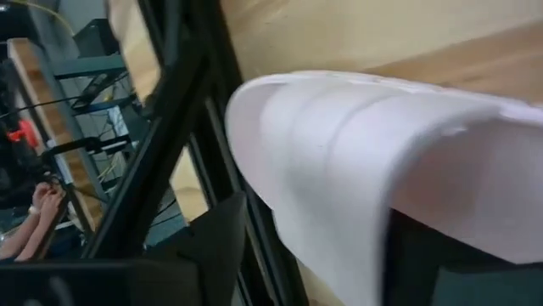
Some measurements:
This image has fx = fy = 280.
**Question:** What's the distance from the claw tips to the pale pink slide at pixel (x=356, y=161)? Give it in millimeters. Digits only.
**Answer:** 38

